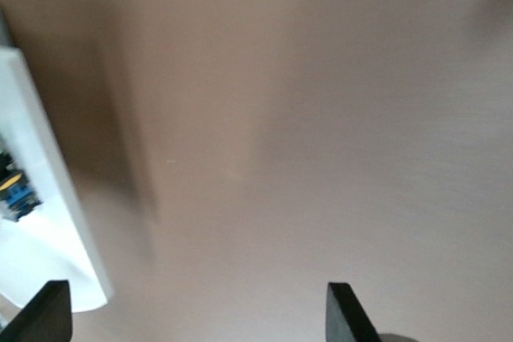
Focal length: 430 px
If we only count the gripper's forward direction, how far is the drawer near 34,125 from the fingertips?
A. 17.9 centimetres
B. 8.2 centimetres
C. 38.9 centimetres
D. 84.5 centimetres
A.

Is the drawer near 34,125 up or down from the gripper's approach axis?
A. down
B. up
B.

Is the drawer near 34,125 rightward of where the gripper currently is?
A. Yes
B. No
B.

